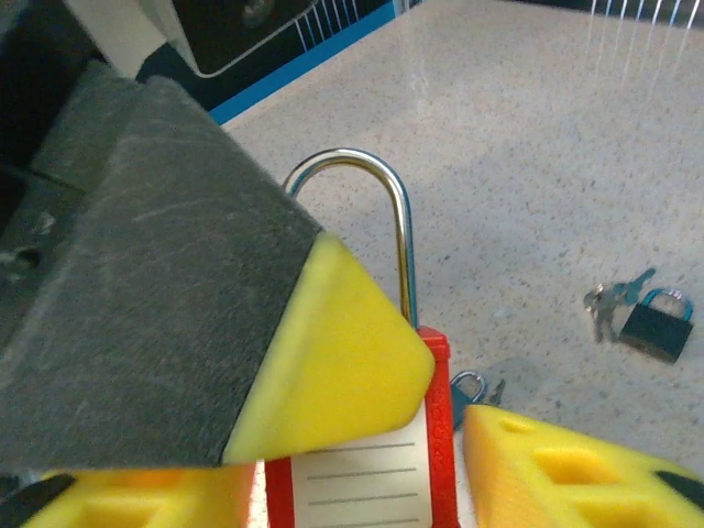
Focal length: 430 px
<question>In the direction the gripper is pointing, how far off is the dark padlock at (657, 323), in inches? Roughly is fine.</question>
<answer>It's 6 inches.</answer>
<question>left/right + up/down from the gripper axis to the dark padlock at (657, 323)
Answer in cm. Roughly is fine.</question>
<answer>Shift 18 centimetres to the right and 7 centimetres down.</answer>
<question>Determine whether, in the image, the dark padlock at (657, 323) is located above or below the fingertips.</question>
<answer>The dark padlock at (657, 323) appears above the fingertips in the image.</answer>
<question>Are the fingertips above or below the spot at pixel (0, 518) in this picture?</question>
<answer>The fingertips appear above the spot at pixel (0, 518) in the picture.</answer>
